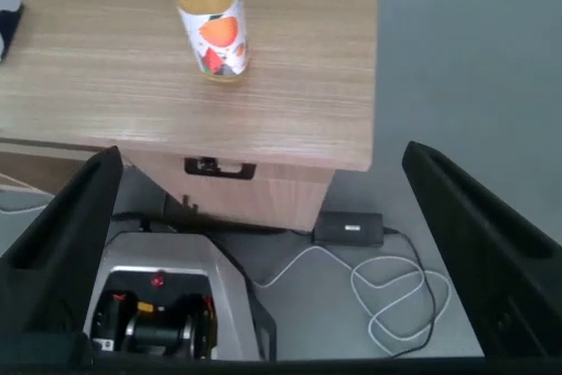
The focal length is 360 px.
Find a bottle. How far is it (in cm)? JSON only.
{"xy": [209, 1], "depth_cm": 34.1}
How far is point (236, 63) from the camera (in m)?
0.436
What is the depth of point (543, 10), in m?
1.237
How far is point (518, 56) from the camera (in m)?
1.202
